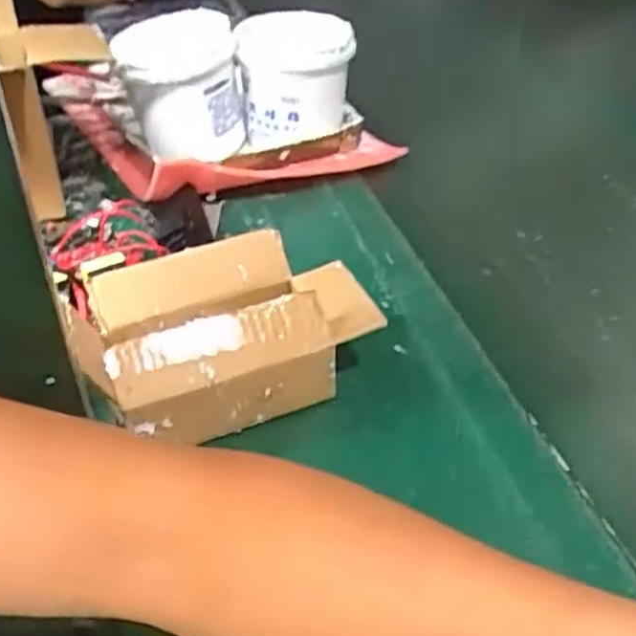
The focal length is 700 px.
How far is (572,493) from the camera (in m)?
0.439

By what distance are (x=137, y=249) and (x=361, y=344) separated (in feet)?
0.698

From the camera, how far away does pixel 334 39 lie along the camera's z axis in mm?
703

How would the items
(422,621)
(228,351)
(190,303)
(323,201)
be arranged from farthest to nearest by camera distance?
(323,201)
(190,303)
(228,351)
(422,621)

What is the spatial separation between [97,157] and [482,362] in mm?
492

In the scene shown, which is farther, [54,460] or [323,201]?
[323,201]

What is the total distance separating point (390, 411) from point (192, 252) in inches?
7.13

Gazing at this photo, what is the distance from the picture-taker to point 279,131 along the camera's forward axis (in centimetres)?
74.2

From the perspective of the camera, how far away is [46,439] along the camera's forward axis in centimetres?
27.8

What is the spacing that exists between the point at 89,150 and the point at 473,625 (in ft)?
2.237

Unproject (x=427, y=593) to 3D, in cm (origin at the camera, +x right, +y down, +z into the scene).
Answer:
(4.2, 10.6, 27.2)

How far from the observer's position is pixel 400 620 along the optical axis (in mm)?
273

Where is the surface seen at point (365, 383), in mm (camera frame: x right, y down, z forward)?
(35, 47, 513)

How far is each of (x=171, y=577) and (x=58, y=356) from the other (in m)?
0.120

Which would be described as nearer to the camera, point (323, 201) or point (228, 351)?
point (228, 351)

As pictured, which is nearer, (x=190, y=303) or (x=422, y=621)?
(x=422, y=621)

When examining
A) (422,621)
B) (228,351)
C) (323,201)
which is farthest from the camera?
(323,201)

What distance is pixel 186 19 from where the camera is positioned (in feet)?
2.317

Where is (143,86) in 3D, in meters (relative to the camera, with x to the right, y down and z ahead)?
(-0.171, -0.228, 0.691)

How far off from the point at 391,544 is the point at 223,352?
21.0 cm

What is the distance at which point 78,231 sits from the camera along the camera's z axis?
64.8 cm

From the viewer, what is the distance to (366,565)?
0.908 feet

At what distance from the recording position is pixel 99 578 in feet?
0.909
